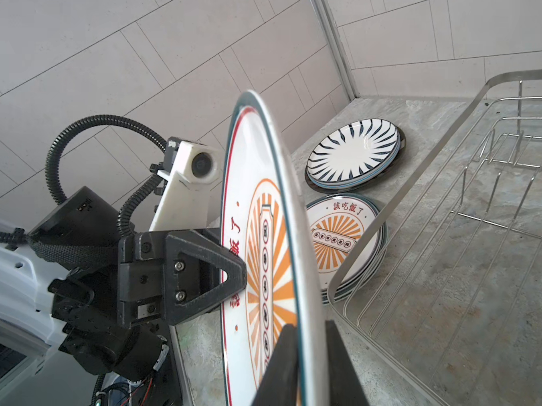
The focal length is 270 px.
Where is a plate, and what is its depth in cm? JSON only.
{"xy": [358, 149], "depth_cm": 57.9}
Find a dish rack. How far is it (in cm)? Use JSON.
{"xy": [531, 296], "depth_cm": 28.2}
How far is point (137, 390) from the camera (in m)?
0.394
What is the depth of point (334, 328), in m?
0.090
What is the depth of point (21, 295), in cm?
27.3
